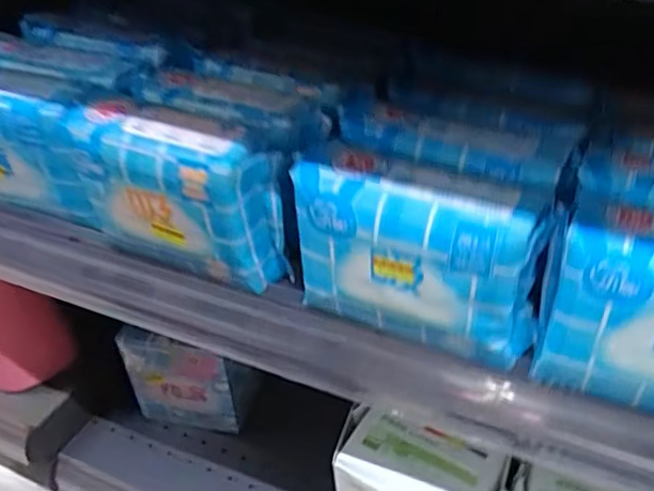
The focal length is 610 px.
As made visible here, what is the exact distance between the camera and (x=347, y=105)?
1.216 feet

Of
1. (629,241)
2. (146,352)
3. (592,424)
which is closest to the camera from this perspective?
(629,241)

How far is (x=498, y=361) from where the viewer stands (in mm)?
311

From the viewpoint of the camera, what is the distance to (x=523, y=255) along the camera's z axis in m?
0.264

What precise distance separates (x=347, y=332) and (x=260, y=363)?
62 mm

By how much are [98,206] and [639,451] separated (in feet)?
1.078

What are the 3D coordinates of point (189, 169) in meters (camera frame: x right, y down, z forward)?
(-0.068, -0.039, 0.325)

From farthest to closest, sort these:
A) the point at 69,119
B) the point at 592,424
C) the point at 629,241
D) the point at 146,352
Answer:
the point at 146,352
the point at 69,119
the point at 592,424
the point at 629,241

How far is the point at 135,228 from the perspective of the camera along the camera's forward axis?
14.76 inches

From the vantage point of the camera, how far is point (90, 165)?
14.28 inches

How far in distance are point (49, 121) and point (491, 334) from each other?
276mm

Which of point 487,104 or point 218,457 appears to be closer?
point 487,104

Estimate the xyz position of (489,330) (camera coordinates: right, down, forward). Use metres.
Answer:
(0.081, 0.042, 0.295)

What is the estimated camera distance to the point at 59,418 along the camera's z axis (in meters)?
0.713

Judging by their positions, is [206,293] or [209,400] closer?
[206,293]

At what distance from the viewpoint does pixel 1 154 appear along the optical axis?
1.335 ft

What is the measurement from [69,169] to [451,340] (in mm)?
248

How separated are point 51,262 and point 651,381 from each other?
37.3 cm

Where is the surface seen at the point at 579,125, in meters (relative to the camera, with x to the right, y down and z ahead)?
(0.149, -0.071, 0.341)

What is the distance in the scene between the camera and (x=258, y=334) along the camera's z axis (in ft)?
1.224

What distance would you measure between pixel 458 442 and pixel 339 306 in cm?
17.1

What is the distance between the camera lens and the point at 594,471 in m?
0.303
